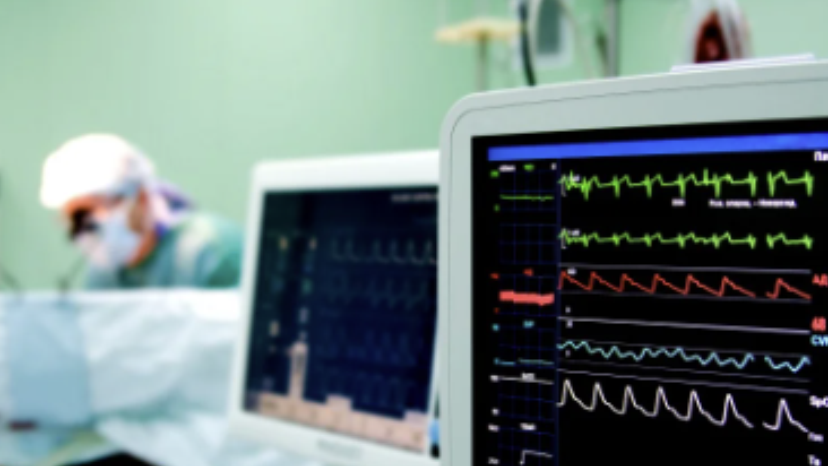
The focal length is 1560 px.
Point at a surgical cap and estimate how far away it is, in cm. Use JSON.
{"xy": [93, 168], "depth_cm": 290.3}
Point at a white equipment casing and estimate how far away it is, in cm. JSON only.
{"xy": [302, 433], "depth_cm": 172.3}
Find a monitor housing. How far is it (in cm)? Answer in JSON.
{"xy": [345, 315], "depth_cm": 170.1}
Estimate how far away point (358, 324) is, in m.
1.684
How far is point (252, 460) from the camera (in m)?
2.090
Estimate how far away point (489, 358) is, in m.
1.319
